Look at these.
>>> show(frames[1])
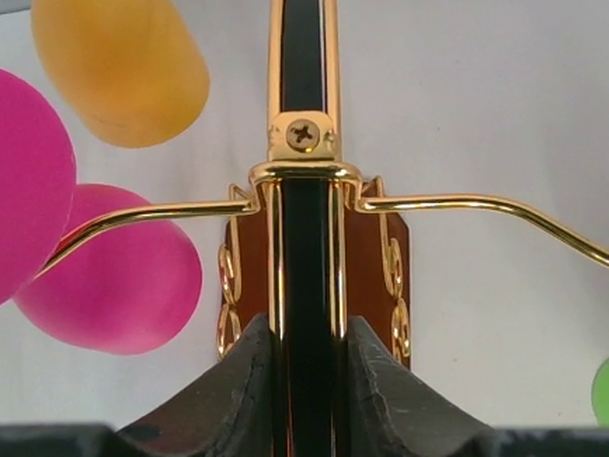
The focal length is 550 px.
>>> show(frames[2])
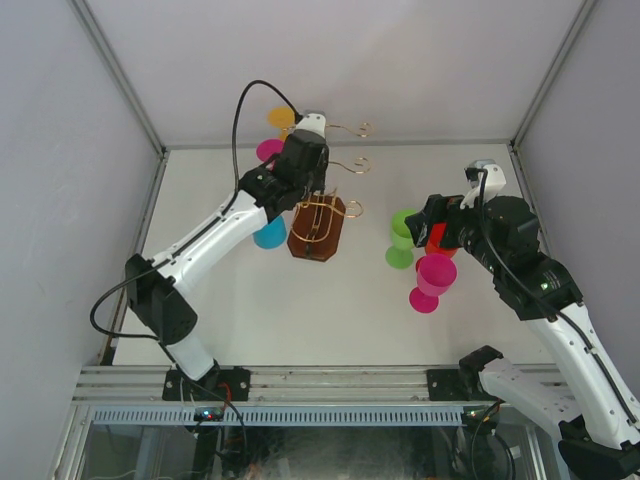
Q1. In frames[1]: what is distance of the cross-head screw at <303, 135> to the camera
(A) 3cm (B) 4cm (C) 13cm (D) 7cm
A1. (C) 13cm

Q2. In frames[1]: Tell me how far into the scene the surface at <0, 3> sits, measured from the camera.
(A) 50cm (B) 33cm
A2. (A) 50cm

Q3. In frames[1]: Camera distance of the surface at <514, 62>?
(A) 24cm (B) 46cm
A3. (B) 46cm

